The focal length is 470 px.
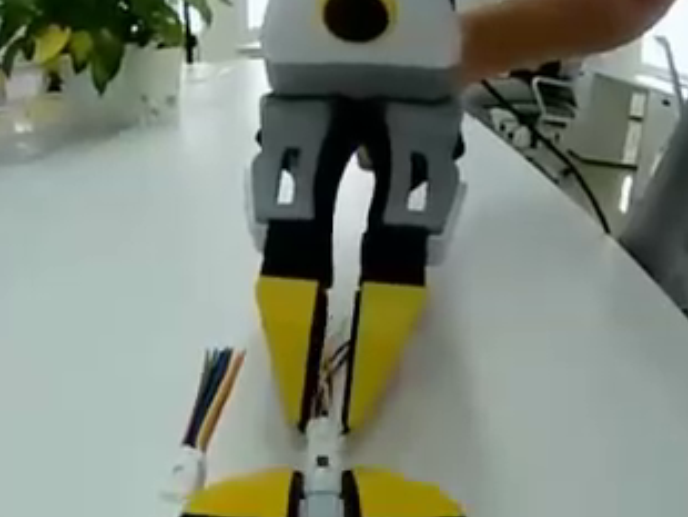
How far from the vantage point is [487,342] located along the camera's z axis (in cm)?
20.9

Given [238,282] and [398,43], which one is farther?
[238,282]

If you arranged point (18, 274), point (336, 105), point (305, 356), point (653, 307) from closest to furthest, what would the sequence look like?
1. point (305, 356)
2. point (336, 105)
3. point (653, 307)
4. point (18, 274)

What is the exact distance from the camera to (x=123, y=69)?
22.19 inches

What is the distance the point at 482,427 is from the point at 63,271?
0.839ft

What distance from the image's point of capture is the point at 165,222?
0.32 m

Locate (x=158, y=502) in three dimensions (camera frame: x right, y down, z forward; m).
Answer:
(-0.060, 0.080, 0.128)

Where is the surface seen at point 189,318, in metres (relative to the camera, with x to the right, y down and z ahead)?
(-0.076, 0.030, 0.222)

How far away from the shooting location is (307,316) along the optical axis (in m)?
0.16

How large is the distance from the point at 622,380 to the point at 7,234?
426mm

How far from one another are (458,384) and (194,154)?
40.3 cm

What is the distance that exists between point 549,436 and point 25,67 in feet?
2.69

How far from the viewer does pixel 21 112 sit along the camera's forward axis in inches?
20.17

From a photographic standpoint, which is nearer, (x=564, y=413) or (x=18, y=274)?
(x=564, y=413)

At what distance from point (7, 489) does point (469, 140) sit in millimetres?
562

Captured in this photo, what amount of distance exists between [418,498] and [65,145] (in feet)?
2.16

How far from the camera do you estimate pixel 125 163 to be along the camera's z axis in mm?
469

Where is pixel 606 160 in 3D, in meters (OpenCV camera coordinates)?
(2.161, -0.790, 3.331)

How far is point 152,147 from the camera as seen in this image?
1.699 feet

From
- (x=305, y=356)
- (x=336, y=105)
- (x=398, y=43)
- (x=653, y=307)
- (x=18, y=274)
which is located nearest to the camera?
(x=398, y=43)

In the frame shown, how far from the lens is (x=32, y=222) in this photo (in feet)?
1.07

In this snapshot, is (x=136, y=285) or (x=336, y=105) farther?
(x=136, y=285)

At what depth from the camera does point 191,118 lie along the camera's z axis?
0.67m
